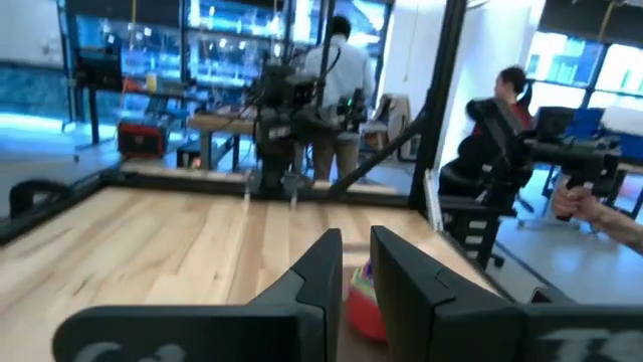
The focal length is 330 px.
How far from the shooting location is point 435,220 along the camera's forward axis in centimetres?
71.7

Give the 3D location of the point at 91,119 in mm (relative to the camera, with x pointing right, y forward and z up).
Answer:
(-2419, 3351, 682)

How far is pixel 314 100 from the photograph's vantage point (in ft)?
2.141

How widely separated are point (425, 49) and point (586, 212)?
3529 mm

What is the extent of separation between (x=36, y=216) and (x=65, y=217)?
0.129ft

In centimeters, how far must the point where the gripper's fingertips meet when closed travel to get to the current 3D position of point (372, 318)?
27.6

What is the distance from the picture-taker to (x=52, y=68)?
131.34 inches

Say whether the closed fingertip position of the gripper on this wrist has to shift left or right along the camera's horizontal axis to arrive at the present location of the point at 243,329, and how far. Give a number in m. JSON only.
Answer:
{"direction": "left", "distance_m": 0.019}

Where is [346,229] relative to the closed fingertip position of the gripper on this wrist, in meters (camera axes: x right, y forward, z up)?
(0.033, 0.544, -0.071)

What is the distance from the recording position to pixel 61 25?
126.90 inches

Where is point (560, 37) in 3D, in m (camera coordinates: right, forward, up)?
(2.707, 3.696, 1.688)

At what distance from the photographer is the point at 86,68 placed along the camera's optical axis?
10.502 feet

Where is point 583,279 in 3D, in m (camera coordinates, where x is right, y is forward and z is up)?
(1.812, 2.253, -0.659)

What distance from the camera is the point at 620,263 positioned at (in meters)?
2.570

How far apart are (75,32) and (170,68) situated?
93.8 centimetres

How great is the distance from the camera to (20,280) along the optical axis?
0.392 m

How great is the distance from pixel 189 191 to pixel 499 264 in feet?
7.489

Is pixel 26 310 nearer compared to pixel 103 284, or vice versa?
pixel 26 310

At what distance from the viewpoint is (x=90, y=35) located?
328.1cm

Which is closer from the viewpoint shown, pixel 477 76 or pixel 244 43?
pixel 244 43

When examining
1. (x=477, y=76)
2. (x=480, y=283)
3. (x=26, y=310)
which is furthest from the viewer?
(x=477, y=76)

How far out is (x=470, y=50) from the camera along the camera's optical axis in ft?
12.865

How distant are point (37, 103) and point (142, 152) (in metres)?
1.589

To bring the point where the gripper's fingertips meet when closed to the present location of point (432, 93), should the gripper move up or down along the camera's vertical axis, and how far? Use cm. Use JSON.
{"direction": "up", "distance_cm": 22.5}

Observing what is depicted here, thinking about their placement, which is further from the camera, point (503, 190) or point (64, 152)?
point (64, 152)

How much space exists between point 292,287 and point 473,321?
0.034 meters

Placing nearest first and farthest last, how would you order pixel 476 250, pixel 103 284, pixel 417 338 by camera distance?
pixel 417 338 < pixel 103 284 < pixel 476 250
